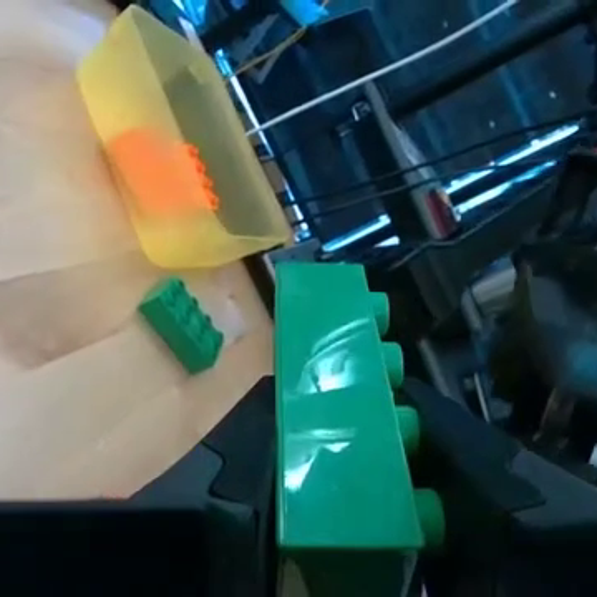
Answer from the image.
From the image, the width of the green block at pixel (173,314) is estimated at 3.2 cm.
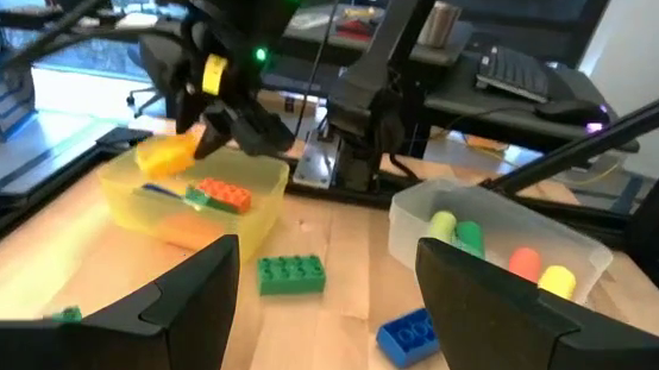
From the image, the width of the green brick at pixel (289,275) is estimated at 3.4 cm.
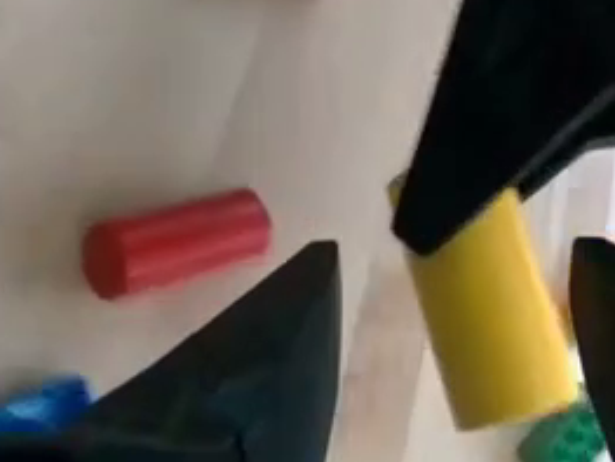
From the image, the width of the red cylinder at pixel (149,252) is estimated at 2.5 cm.
